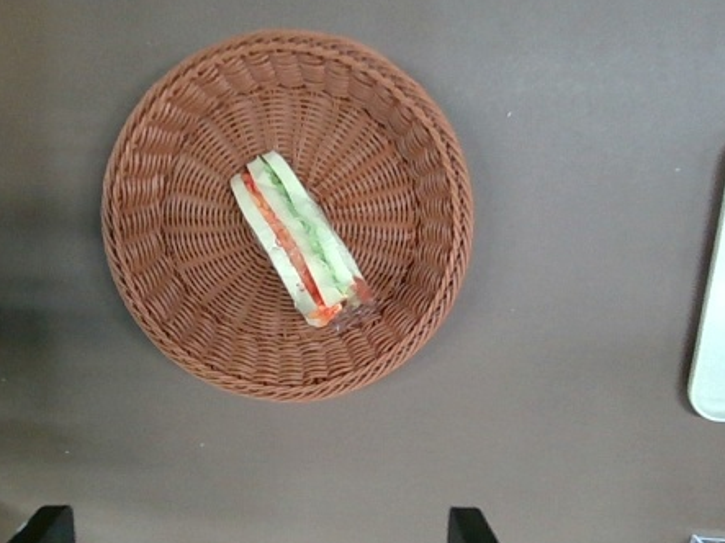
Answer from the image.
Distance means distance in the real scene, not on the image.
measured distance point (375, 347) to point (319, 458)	14.6 cm.
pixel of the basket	(164, 290)
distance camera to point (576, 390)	60.2 cm.
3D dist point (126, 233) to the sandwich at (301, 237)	15.4 cm.
